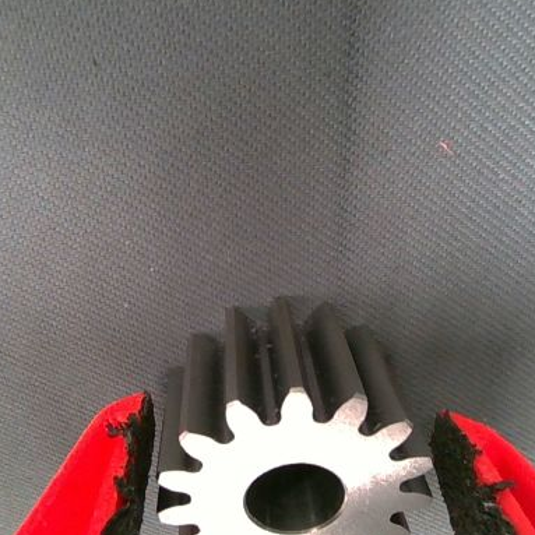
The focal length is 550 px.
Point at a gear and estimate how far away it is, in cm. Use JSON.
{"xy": [285, 486], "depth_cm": 9.0}
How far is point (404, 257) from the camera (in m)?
0.09
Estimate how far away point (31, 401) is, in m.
0.10
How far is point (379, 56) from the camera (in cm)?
7.6
